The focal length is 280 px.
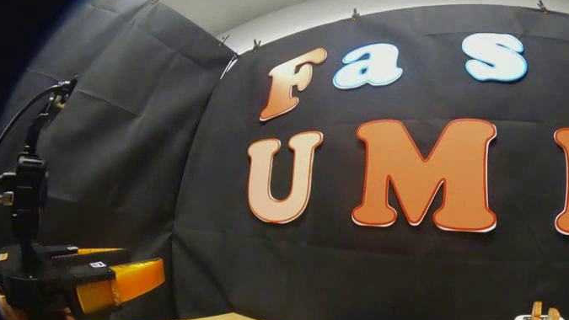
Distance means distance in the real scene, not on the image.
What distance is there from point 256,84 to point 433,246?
1104mm

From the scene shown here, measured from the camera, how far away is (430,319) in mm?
473

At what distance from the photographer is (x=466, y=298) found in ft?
1.440

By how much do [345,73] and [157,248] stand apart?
104.5cm

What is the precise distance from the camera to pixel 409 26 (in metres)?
0.937

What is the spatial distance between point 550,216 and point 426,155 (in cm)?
37.0

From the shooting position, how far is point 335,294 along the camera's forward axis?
2.122ft

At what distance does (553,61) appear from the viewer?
0.495 meters

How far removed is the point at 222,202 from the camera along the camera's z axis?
1029 mm

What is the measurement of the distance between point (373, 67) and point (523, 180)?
68.2 centimetres

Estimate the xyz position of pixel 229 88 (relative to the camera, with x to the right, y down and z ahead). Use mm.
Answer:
(-316, -443, 1407)

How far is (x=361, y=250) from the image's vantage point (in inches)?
25.35

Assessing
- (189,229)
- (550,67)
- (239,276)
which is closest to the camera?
(550,67)

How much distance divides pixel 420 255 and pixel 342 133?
0.475m

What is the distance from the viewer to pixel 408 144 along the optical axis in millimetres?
674

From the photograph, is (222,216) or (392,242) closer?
(392,242)

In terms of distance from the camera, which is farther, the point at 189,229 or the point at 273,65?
the point at 273,65

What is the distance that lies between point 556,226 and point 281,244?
0.776m

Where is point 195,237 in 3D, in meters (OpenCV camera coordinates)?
(-0.372, 0.320, 1.014)

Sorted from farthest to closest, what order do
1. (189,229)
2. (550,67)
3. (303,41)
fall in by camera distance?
(303,41), (189,229), (550,67)

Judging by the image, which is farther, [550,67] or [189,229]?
[189,229]

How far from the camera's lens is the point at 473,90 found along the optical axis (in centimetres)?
63.9

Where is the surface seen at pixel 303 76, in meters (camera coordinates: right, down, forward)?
(0.056, -0.405, 1.113)
